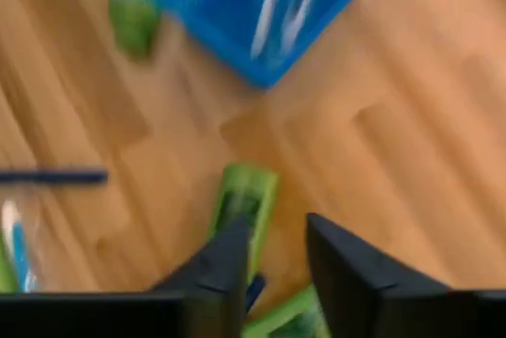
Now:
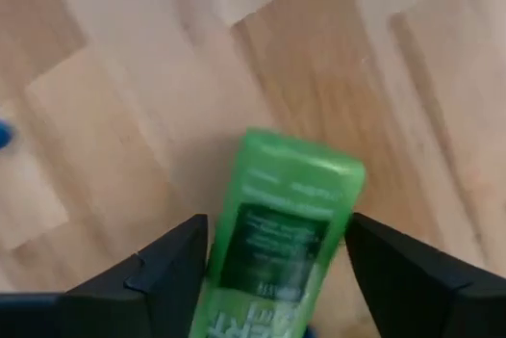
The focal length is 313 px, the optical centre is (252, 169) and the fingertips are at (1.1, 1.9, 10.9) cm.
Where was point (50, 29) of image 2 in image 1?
[133, 123]
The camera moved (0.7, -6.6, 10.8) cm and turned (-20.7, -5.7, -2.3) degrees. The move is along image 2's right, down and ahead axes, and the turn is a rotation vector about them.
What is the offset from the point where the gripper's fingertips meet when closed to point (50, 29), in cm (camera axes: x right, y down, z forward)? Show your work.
Same point in image 1: (133, 123)
Lens distortion: small
With the camera's turn undone = (133, 123) rotated by (20.7, 5.7, 2.3) degrees = (159, -6)
Parallax in x = 159 - 50 = 109 px
Pixels from centre = 159 - 252 = -93 px
Depth = (focal length * move right - pixels from centre * move ahead) / parallax = (313 * 0.7 - (-93) * 10.8) / 109 = (219.1 - (-1004.4)) / 109 = 1223.5 / 109 = 11.2 cm
Right of the camera = (x - centre x) * depth / focal length = (50 - 252) * 11.2 / 313 = -7.2 cm
Down from the camera = (y - centre y) * depth / focal length = (29 - 169) * 11.2 / 313 = -5.0 cm
Offset = (right, down, depth) - fingertips = (-7.2, -5.0, 11.2) - (1.1, 1.9, 10.9) = (-8.3, -6.9, 0.3) cm
Would the fingertips close on that exact spot? no
